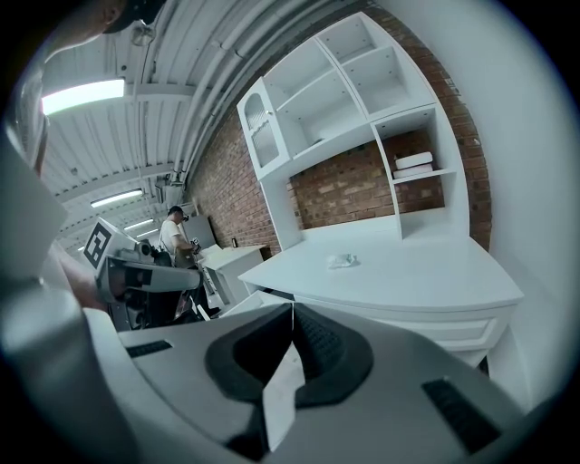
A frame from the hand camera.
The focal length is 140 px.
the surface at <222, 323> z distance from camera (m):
0.064
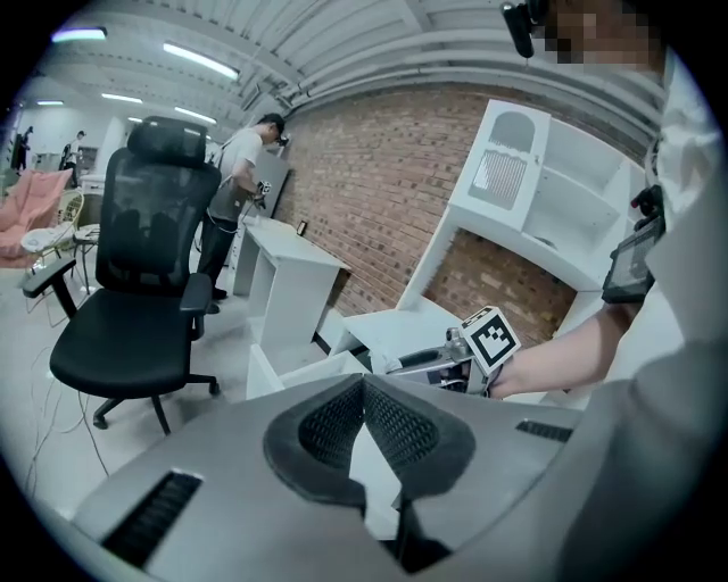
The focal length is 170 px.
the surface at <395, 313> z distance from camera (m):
0.721
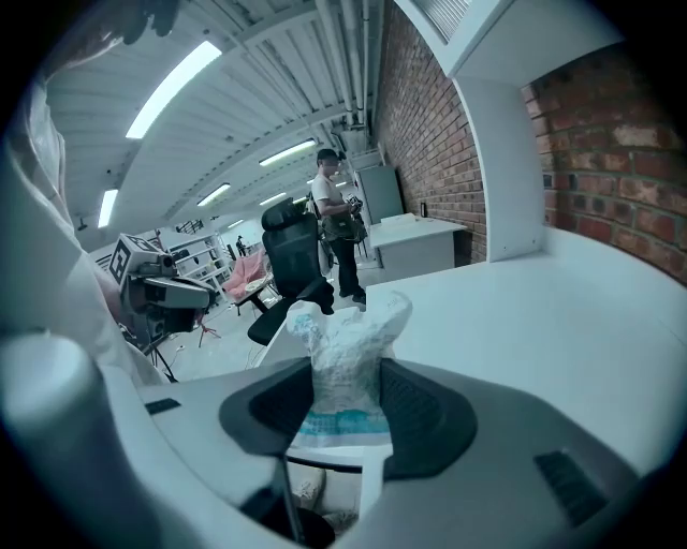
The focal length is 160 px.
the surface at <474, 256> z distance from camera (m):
0.864
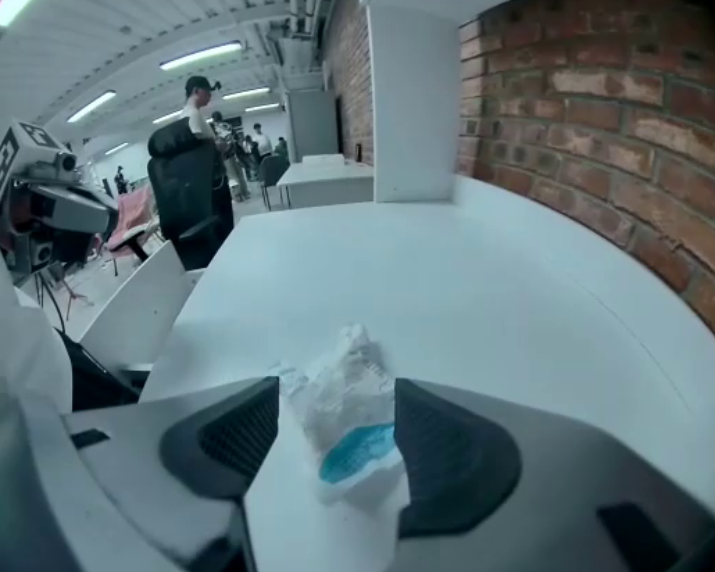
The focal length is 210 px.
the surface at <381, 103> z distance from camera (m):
0.393
